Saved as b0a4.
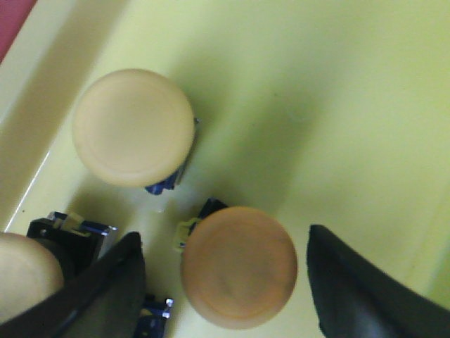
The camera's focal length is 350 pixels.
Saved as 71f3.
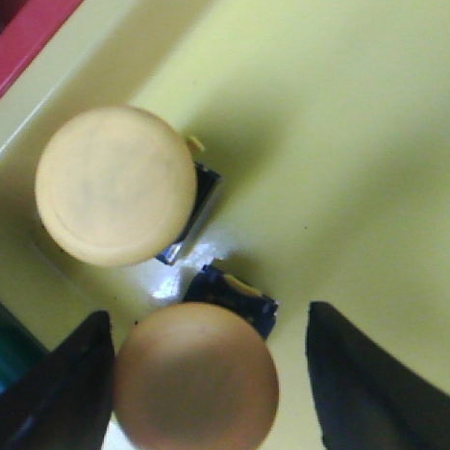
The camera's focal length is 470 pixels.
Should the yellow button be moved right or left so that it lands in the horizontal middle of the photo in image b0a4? right
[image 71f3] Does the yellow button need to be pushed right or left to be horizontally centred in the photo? right
